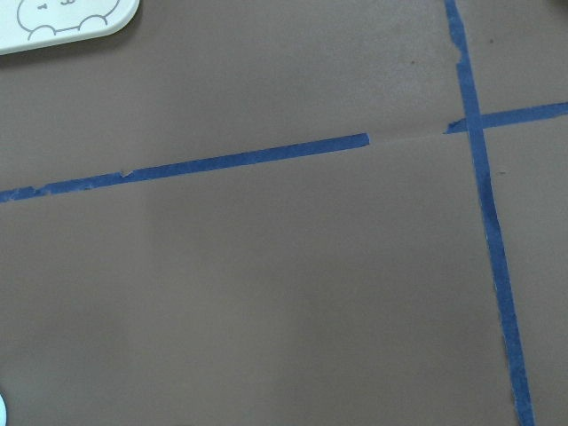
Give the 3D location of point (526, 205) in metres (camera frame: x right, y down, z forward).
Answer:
(0.161, -0.004, 0.273)

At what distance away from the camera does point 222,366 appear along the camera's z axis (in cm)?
29.5

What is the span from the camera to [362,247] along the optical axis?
289 millimetres

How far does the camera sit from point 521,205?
274 mm

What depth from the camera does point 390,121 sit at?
11.68 inches

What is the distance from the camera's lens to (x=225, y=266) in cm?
30.5

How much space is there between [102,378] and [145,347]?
0.136ft

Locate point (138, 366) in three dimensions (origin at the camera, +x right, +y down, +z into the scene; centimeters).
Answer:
(-10.9, 11.5, 30.6)

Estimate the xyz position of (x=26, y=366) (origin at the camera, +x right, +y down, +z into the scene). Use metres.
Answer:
(-0.204, 0.122, 0.322)

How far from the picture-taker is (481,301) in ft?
0.886

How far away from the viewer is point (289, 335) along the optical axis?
0.290 m

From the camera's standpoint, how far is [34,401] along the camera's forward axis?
317 mm

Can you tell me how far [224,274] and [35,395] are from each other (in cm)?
17.8

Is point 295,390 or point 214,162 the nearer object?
point 295,390

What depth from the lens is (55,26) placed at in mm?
358

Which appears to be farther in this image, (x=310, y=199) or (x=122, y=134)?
(x=122, y=134)

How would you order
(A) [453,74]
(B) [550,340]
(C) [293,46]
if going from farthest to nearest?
(C) [293,46] → (A) [453,74] → (B) [550,340]

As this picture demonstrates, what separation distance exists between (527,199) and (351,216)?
0.117 meters

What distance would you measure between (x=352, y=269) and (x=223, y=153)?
0.431ft

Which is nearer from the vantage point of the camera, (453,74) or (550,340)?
(550,340)

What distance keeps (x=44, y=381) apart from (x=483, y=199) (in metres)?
0.353

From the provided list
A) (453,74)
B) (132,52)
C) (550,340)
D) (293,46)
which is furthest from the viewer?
(132,52)

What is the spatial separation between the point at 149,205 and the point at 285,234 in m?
0.111
